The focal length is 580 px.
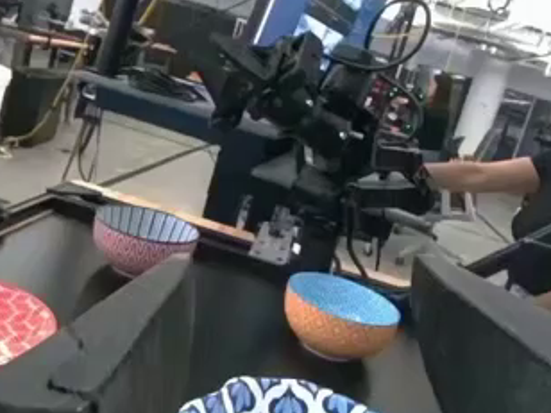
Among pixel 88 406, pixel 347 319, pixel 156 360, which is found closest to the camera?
pixel 88 406

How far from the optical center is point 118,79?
1.22 metres

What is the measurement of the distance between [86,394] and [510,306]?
5.8 centimetres

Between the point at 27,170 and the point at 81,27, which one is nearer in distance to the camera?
the point at 27,170

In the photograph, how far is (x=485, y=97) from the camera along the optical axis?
3993 mm

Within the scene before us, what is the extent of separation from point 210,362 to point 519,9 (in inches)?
155.83

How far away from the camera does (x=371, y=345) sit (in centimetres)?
57.3

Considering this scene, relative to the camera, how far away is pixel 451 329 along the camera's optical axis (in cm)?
9.0

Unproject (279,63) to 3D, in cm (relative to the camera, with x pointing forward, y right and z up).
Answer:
(61.2, 0.4, 15.2)

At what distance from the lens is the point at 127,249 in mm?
613

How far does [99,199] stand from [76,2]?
4.07 m

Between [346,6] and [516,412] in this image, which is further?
[346,6]

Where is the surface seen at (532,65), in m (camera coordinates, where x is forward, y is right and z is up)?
(3.888, 1.712, 0.946)

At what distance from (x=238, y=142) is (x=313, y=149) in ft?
1.42

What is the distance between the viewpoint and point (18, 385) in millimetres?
61

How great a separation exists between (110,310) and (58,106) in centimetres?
436.8

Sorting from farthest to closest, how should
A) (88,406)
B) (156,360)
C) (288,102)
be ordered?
(288,102), (156,360), (88,406)

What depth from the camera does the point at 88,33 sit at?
4358 millimetres

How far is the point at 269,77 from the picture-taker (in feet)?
2.00

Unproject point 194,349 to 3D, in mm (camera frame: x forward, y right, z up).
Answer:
(537, -75, -131)

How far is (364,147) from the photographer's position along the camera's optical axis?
725 millimetres

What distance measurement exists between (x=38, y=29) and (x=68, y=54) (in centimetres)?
28.5

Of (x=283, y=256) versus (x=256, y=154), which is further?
(x=256, y=154)
